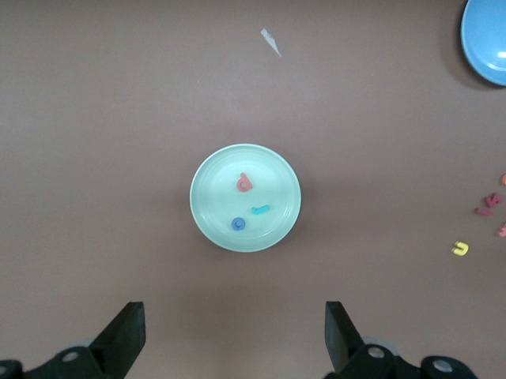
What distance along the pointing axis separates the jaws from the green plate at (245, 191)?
0.403 m

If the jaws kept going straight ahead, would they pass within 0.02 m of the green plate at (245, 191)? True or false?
false

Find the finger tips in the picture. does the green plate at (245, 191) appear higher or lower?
higher

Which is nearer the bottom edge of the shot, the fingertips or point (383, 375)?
point (383, 375)

